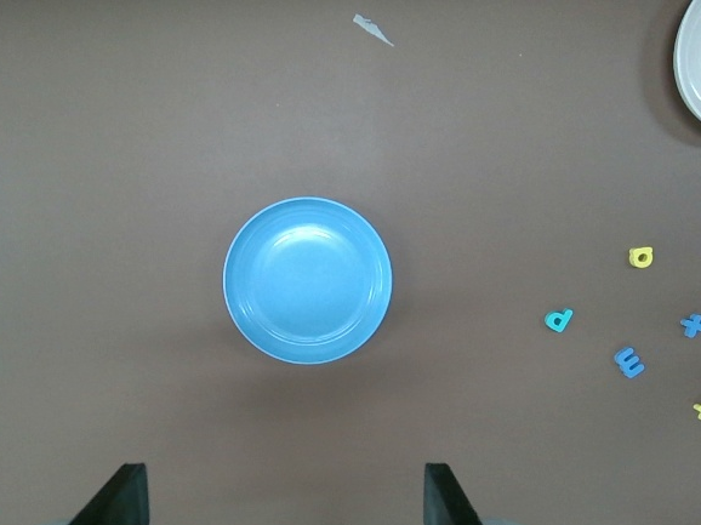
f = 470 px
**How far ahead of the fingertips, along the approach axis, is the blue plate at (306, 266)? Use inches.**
~16 inches

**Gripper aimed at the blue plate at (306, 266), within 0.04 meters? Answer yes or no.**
No

